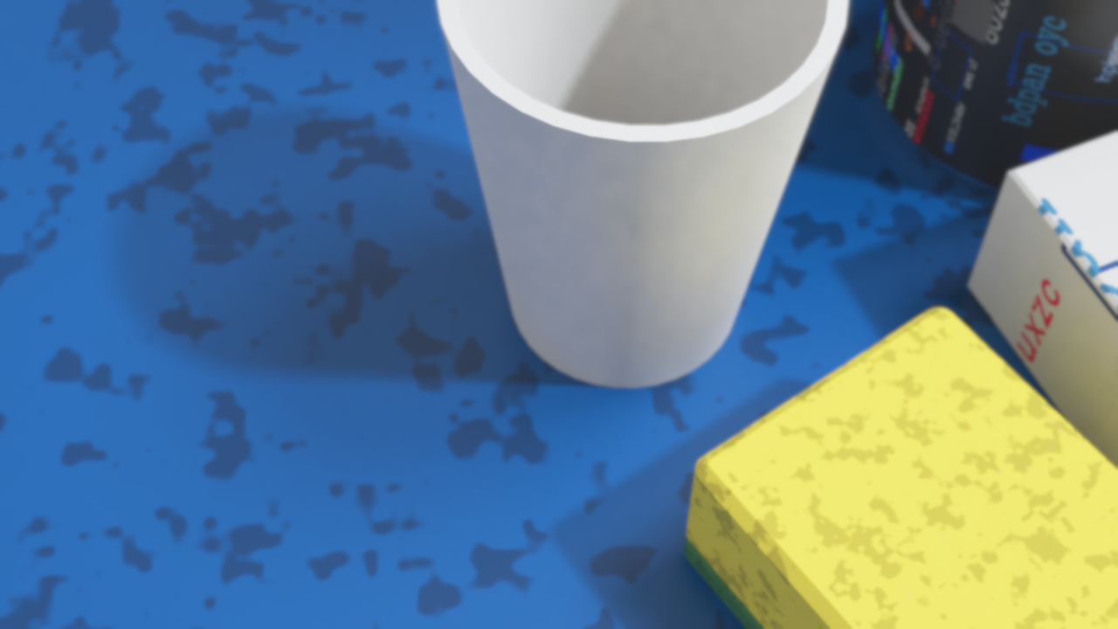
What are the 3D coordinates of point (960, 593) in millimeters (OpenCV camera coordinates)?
(63, 44, 252)

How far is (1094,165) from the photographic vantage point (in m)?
0.30

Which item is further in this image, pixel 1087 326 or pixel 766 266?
pixel 766 266

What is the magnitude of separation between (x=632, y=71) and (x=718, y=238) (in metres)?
0.05

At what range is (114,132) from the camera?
35.0cm

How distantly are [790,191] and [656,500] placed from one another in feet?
0.26

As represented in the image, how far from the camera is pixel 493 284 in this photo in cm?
32.6

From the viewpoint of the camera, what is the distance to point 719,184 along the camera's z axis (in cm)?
25.4

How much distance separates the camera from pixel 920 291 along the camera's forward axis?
0.33 meters

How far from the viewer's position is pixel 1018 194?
0.30 m

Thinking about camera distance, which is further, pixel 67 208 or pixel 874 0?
pixel 874 0

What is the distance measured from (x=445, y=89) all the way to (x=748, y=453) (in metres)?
0.13

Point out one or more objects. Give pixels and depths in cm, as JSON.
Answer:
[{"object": "cup", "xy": [634, 203], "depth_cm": 25.4}]

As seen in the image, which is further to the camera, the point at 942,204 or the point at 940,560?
the point at 942,204

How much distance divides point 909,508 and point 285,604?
0.360ft

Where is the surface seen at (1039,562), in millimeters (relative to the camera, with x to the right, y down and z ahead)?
(76, 39, 255)

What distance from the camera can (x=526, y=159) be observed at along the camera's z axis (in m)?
0.25

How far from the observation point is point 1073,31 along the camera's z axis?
29.6 centimetres
